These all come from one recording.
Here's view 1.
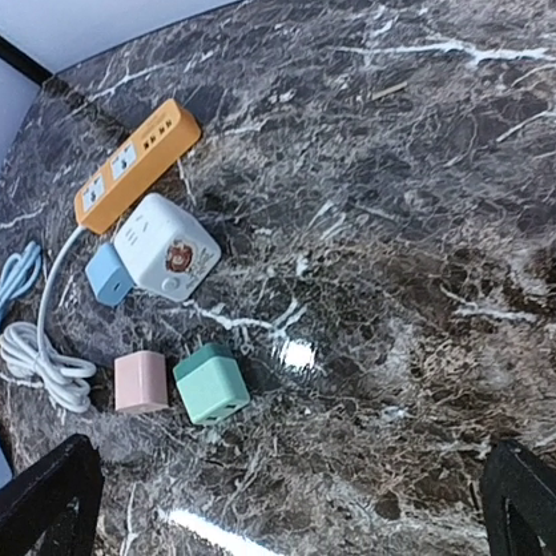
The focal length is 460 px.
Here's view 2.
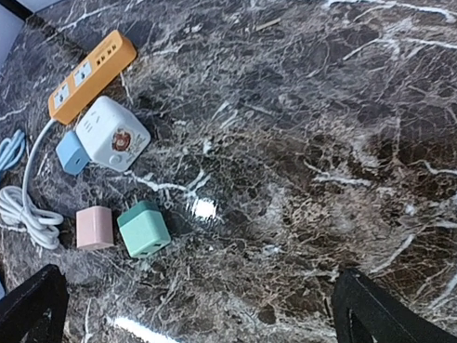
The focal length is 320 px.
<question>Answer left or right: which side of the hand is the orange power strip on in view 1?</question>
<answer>left</answer>
